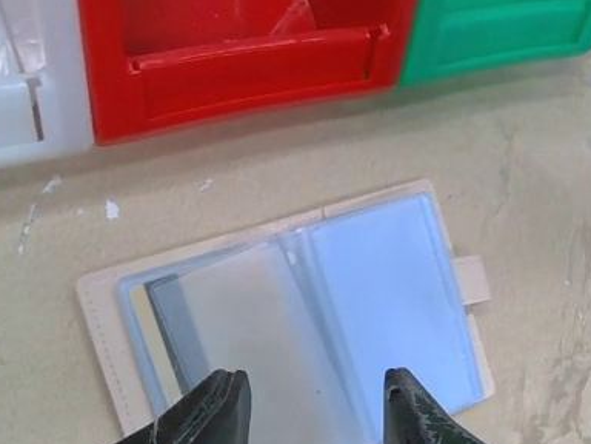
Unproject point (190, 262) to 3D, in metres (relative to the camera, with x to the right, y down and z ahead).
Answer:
(-0.039, 0.016, 0.250)

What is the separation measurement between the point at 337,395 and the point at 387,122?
12.3 cm

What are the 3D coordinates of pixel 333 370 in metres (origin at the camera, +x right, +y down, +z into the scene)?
(0.016, 0.060, 0.264)

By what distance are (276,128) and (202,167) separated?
0.037m

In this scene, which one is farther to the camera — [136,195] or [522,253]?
[522,253]

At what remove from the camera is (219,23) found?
274mm

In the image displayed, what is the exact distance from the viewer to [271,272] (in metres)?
0.260

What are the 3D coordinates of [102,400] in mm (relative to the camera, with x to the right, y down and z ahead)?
(-67, 62, 233)

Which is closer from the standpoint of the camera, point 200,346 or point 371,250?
point 200,346

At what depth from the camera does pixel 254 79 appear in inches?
9.24

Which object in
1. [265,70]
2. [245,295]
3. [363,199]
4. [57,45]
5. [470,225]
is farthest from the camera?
[470,225]

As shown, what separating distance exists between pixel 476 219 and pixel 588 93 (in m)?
0.113

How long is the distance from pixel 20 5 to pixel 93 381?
122mm

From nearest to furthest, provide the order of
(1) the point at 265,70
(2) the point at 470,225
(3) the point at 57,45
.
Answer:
(3) the point at 57,45
(1) the point at 265,70
(2) the point at 470,225

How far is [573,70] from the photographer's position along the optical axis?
0.357 metres

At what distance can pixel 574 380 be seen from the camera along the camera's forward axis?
31.9 cm

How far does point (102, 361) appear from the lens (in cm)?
23.5

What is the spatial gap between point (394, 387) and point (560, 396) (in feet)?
0.735

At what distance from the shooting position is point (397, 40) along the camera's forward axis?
0.253 metres

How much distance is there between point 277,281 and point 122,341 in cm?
6.2

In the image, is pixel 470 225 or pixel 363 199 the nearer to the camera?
pixel 363 199

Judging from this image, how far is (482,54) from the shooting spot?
0.285m

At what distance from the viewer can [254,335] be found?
256mm
